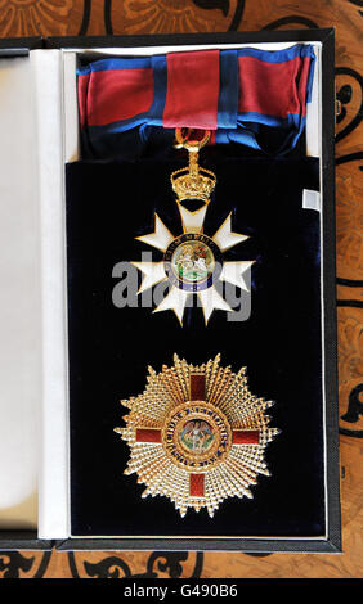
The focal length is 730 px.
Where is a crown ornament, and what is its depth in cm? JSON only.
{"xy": [193, 171], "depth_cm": 37.0}
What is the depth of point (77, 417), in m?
0.376
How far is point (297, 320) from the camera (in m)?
0.371
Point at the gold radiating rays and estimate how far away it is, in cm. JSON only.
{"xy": [206, 411], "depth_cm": 36.9}
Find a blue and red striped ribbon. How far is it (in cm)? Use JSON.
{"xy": [196, 95], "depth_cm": 36.8}
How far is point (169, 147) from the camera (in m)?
0.380
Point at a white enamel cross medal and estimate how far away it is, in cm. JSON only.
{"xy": [192, 244], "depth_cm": 37.1}
